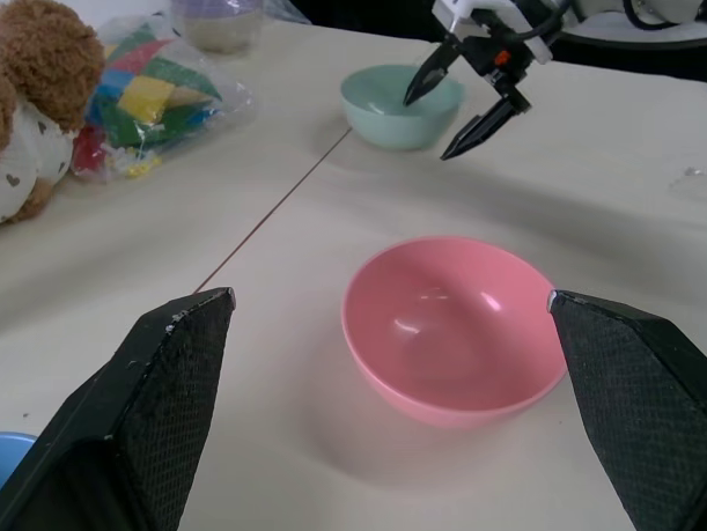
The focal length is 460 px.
<question>Where along the depth axis is the spot at pixel (632, 219), counting from the camera? Tell me briefly.</question>
<answer>Close to 39.0 centimetres.</answer>
<question>How far is the spot at pixel (388, 362) from where the picture was taken? Answer in a sentence.</question>
<answer>It's roughly 28.5 centimetres from the lens.</answer>
<question>How far from the camera would you say the spot at pixel (669, 351) is? Tell me briefly.</question>
<answer>About 6.9 centimetres from the camera.</answer>
